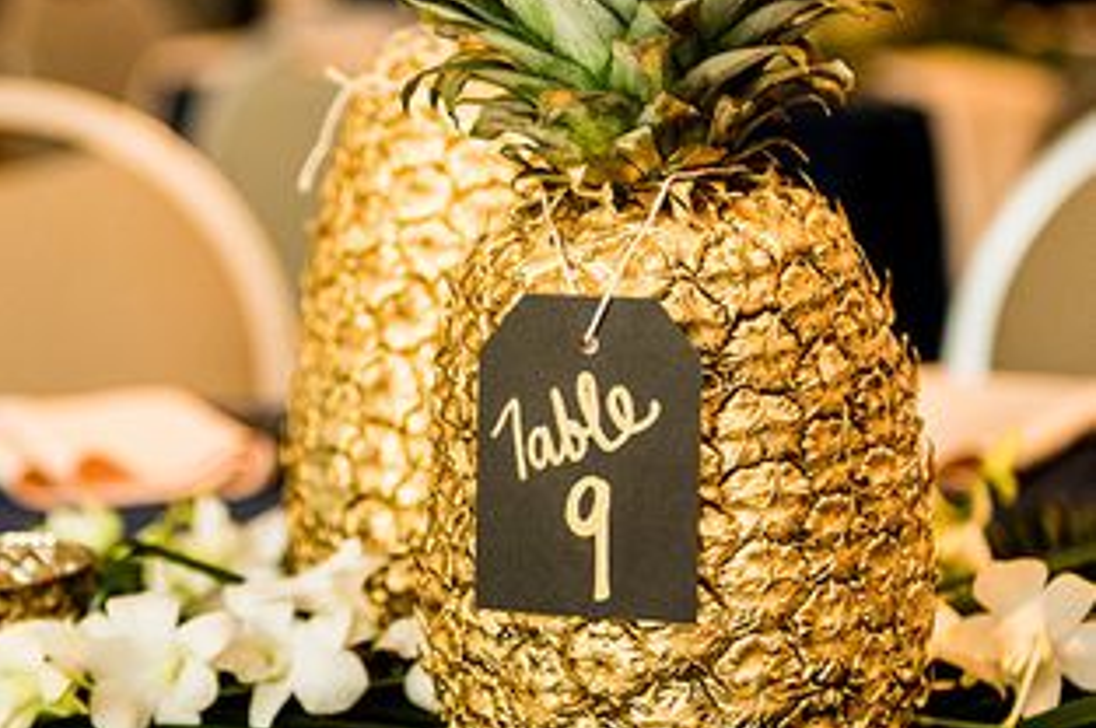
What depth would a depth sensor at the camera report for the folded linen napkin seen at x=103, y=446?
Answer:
1.74 m.
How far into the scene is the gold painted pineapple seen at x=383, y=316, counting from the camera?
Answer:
1.32 m.
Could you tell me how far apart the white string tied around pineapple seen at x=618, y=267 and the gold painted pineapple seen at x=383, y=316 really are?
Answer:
0.19 m.
